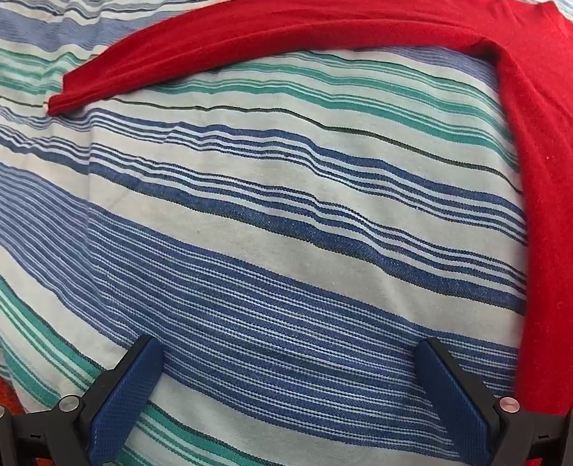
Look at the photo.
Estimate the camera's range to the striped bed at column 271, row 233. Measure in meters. 0.114 m
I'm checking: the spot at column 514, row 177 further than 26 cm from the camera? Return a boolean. false
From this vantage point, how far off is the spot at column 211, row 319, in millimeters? 101 mm
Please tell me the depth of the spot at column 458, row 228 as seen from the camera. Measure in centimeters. 10.7 cm
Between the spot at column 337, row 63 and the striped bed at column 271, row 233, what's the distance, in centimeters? 11.3 cm
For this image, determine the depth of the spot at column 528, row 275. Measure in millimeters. 96 mm
